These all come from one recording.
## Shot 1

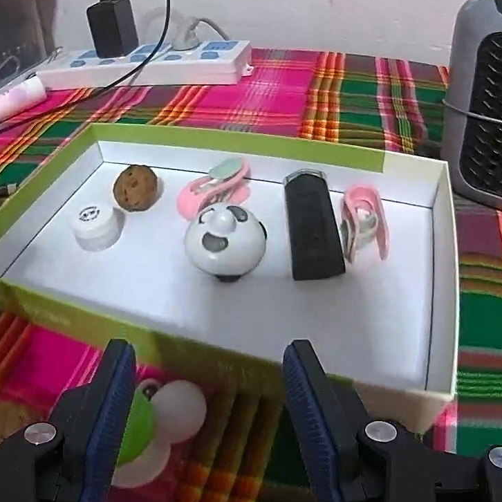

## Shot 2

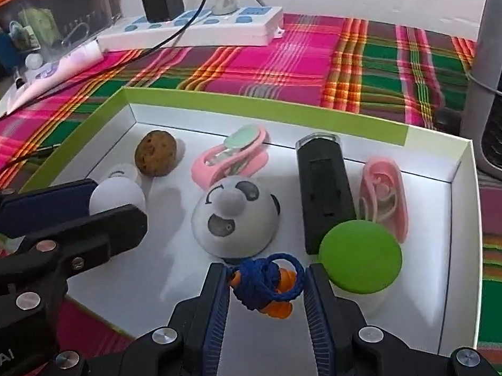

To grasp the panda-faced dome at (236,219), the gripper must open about 3.9 cm.
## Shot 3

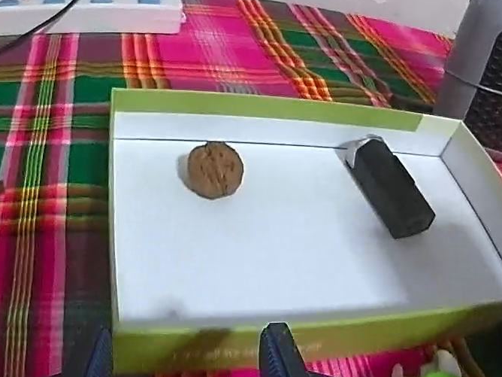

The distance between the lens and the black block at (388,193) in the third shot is 24.4 cm.
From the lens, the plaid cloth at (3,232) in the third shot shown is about 21.2 cm away.
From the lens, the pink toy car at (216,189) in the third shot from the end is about 23.8 cm away.
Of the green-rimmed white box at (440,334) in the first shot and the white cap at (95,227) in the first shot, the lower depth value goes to the green-rimmed white box.
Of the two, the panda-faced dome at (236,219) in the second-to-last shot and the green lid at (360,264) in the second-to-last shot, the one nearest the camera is the green lid.
